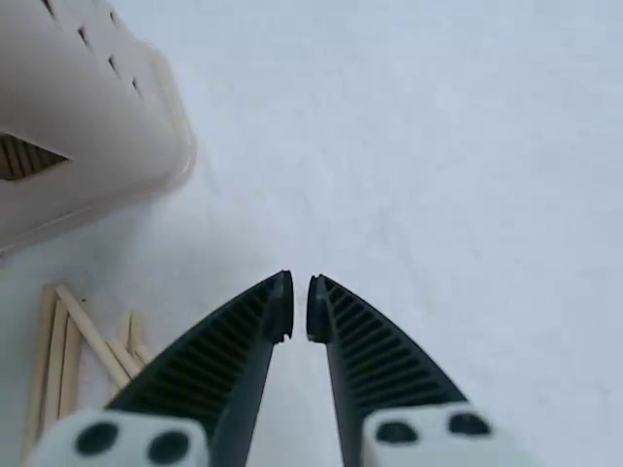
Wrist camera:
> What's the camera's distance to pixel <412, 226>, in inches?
Looks like 7.6 in.
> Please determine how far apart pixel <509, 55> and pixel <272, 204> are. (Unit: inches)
Roughly 4.9 in.
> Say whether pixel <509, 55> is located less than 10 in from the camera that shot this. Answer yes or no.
yes
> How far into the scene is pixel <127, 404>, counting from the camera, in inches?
Approximately 3.2 in.
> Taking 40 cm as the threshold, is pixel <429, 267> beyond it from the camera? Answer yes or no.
no
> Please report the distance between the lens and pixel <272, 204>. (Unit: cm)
Somewhere near 19.5 cm.
